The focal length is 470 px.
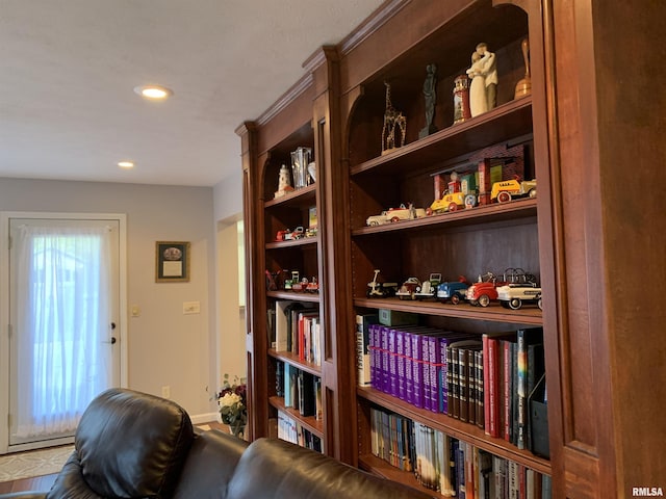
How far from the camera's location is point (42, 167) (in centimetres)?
377

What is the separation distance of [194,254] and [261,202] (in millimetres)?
2192

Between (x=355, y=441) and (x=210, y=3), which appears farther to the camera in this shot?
(x=355, y=441)

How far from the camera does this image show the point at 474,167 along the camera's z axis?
163 cm

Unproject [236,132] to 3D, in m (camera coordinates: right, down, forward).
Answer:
(-0.60, -0.73, 2.92)

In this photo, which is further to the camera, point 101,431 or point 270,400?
point 270,400

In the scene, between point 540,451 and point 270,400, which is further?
point 270,400

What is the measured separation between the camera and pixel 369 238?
6.42ft

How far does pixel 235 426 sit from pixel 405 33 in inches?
100

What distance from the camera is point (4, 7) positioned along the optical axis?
1.48 metres

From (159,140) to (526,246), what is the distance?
8.07ft

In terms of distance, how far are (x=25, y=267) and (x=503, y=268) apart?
13.7 feet

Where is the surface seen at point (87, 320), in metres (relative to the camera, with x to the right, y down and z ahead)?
(-2.28, 0.66, 4.33)

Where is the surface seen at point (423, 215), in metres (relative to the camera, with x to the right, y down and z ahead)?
(0.32, -0.12, 1.64)

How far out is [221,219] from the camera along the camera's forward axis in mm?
4629

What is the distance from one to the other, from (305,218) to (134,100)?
3.84 feet

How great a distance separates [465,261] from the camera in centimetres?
172

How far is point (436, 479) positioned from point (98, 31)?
6.40ft

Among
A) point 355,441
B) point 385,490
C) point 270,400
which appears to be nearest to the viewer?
point 385,490

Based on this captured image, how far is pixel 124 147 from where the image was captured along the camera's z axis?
319 cm

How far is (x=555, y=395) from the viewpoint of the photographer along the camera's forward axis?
40.4 inches

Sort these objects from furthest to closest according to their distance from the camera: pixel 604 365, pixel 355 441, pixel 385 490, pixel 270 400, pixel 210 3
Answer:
pixel 270 400 > pixel 355 441 > pixel 210 3 > pixel 385 490 > pixel 604 365

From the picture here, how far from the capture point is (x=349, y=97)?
1.86 metres
